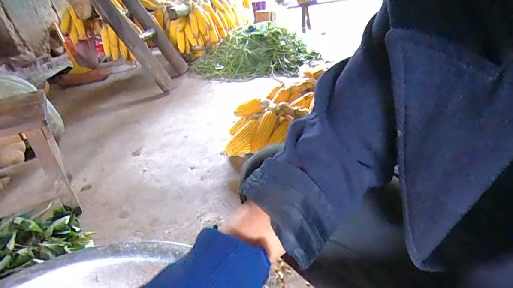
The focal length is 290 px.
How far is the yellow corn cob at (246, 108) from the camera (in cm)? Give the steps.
Edges: (233, 111), (261, 104)
Real size ≈ 10.8 cm
Apparent size = sqrt((261 - 233)^2 + (111 - 104)^2) = 29 px
Distance = focal length * real size / apparent size = 290 * 10.8 / 29 = 108.0 cm
